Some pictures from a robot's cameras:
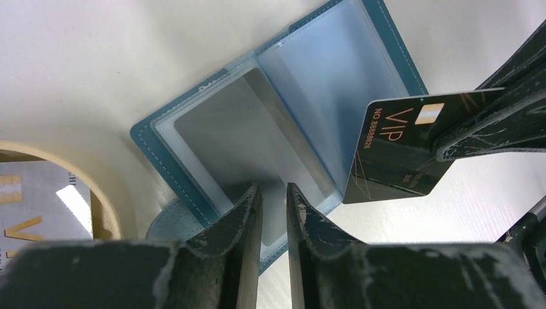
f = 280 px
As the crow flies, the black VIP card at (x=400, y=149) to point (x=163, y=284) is 0.120 metres.
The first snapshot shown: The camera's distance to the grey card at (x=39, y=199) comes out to 0.112 metres.
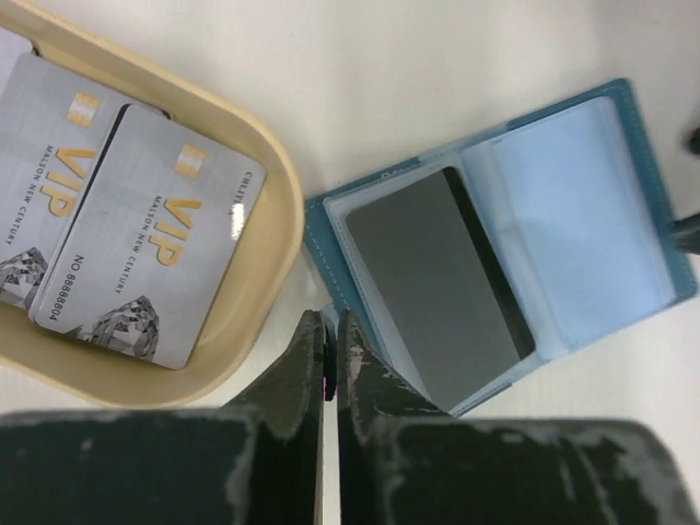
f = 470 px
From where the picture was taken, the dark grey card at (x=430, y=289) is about 0.190 metres away.
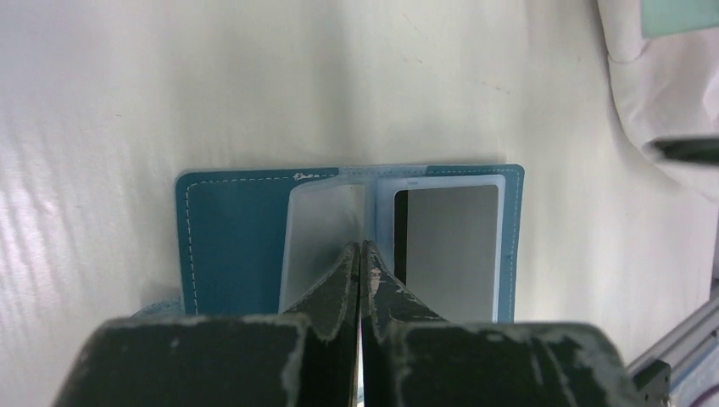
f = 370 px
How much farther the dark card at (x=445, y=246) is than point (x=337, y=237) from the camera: 0.024 metres.
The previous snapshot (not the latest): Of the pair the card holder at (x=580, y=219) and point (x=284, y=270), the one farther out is the card holder at (x=580, y=219).
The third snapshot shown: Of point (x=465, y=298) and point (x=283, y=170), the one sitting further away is point (x=465, y=298).
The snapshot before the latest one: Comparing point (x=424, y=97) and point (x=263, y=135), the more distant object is point (x=424, y=97).
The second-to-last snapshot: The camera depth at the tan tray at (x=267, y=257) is 0.183 metres.
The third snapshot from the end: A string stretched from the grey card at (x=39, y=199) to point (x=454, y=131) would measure 0.175 metres.
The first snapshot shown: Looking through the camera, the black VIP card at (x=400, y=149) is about 0.127 metres away.
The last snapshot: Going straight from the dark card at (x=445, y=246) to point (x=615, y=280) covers 0.200 metres.
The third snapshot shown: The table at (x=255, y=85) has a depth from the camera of 0.125 metres.
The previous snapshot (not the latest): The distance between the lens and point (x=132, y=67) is 0.154 metres.
